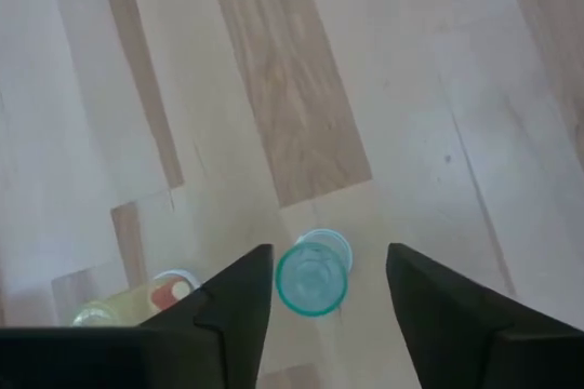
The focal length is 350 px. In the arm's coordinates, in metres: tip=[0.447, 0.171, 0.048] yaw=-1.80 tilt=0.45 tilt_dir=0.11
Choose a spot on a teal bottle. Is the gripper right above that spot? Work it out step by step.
Teal bottle: pixel (313, 278)
Going straight down, the gripper lands at: (331, 255)
Gap right in the image: about -0.005 m
Gap up in the image: about -0.006 m
Image right, in the arm's axes = (cos(yaw), sin(yaw)) = (cos(-1.80), sin(-1.80)) = (-0.227, -0.974)
Image up, in the arm's axes = (-sin(yaw), cos(yaw)) = (0.974, -0.227)
Move = gap right * image right + gap up * image up = -0.005 * (-0.227, -0.974) + (-0.006) * (0.974, -0.227) = (-0.005, 0.006) m
Goal = tip + move = (0.447, 0.171) + (-0.005, 0.006) = (0.442, 0.177) m
Length of the move = sqrt((-0.005)^2 + 0.006^2) = 0.008 m
Lined up (within 0.02 m)? 0.008 < 0.02, so yes
